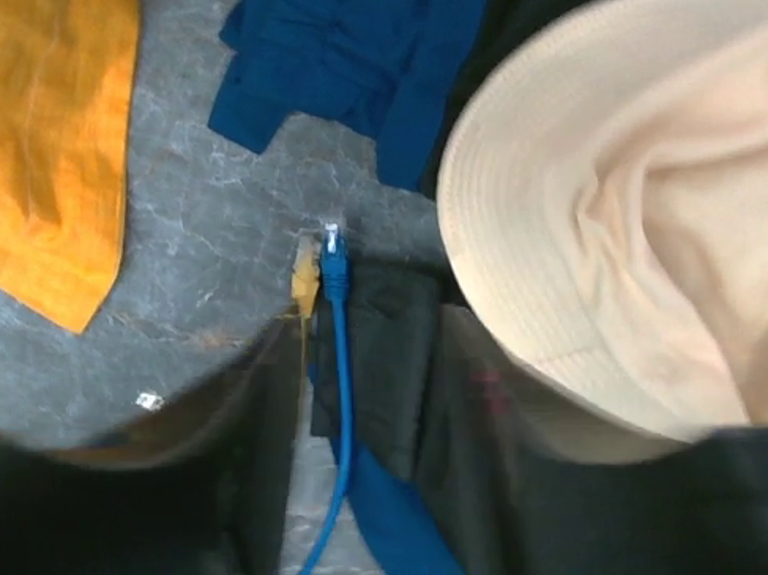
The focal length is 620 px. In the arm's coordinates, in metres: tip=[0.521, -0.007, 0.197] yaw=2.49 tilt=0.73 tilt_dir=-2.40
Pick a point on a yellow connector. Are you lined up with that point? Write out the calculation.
Yellow connector: at (306, 278)
Going straight down, the gripper lands at: (322, 230)
Error right in the image ≈ -0.010 m
Error up in the image ≈ -0.024 m
Image right, in the arm's axes = (cos(yaw), sin(yaw)) = (cos(2.49), sin(2.49)) = (-0.795, 0.606)
Image up, in the arm's axes = (-sin(yaw), cos(yaw)) = (-0.606, -0.795)
Move = error right * image right + error up * image up = -0.010 * (-0.795, 0.606) + (-0.024) * (-0.606, -0.795) = (0.022, 0.013) m
Goal = tip + move = (0.521, -0.007) + (0.022, 0.013) = (0.543, 0.006) m
Distance to move = sqrt(0.022^2 + 0.013^2) = 0.026 m
Lined up (within 0.02 m)? 0.026 >= 0.02, so no
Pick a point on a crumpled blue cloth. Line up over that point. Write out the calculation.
Crumpled blue cloth: at (352, 33)
Going straight down, the gripper lands at: (322, 230)
Error right in the image ≈ 0.011 m
Error up in the image ≈ 0.090 m
Image right, in the arm's axes = (cos(yaw), sin(yaw)) = (cos(2.49), sin(2.49)) = (-0.795, 0.606)
Image up, in the arm's axes = (-sin(yaw), cos(yaw)) = (-0.606, -0.795)
Move = error right * image right + error up * image up = 0.011 * (-0.795, 0.606) + 0.090 * (-0.606, -0.795) = (-0.063, -0.065) m
Goal = tip + move = (0.521, -0.007) + (-0.063, -0.065) = (0.458, -0.072) m
Distance to move = sqrt((-0.063)^2 + (-0.065)^2) = 0.091 m
Lined up before moving (within 0.02 m)? 0.091 >= 0.02, so no
